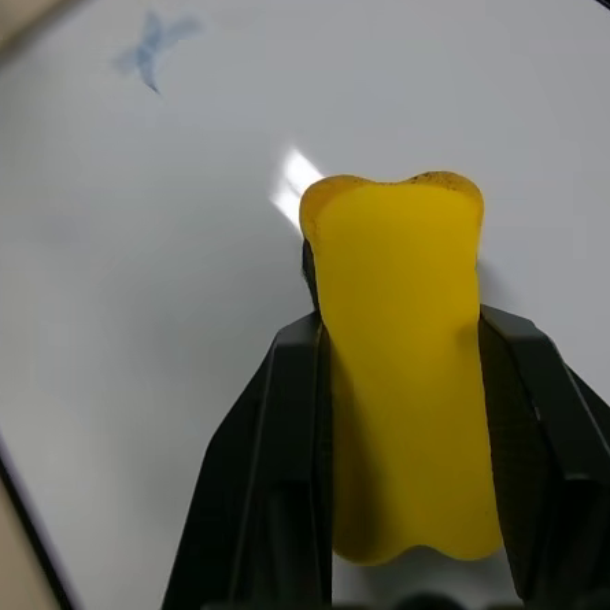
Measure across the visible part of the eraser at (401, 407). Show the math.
Actual size ≈ 6.3 cm
Opposite edges: (389, 182), (410, 549)
Size in pixels = √((410 − 389)² + (549 − 182)²) = 368 px
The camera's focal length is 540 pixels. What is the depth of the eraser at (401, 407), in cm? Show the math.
Depth = focal length × actual size / size in pixels = 540 × 6.3 / 368 = 9.2 cm
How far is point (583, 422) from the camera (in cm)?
6.8
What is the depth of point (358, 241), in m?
0.098
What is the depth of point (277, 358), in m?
0.083
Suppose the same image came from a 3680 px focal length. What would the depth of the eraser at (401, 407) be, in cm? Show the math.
Depth = focal length × actual size / size in pixels = 3680 × 6.3 / 368 = 63.0 cm
